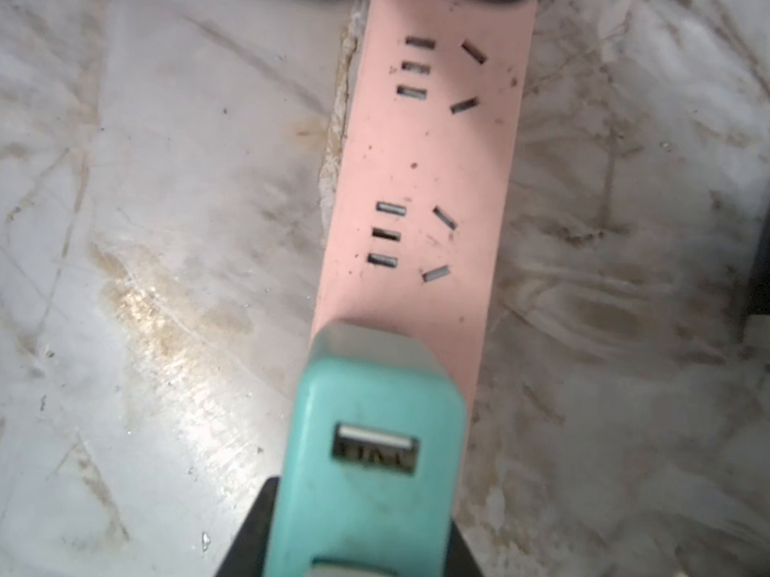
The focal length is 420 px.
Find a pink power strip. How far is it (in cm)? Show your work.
Position in the image: (433, 118)
Opposite edges: (339, 177), (504, 202)
Size in the image = √((504 - 339)² + (202 - 177)²) = 167 px
True size ≈ 4.2 cm
Depth = focal length · true size / size in the image = 420 · 4.2 / 167 = 10.6 cm
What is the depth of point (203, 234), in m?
0.144
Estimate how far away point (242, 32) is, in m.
0.145
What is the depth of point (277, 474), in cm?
14.2
